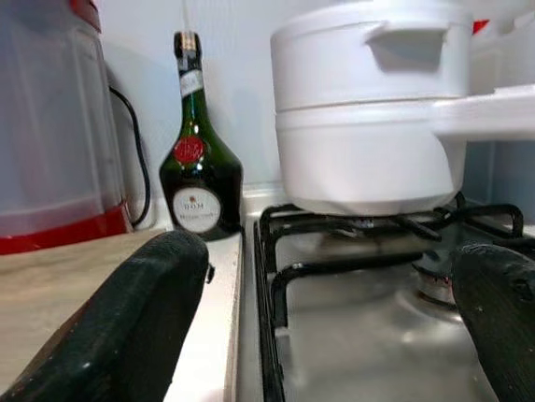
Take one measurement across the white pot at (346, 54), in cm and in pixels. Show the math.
True span ≈ 16.7 cm
Opposite edges: (273, 60), (467, 45)
Span in pixels = sqrt((467 - 273)^2 + (60 - 45)^2) = 195 px
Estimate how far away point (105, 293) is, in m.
0.065
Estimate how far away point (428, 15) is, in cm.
28.2
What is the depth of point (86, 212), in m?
0.379
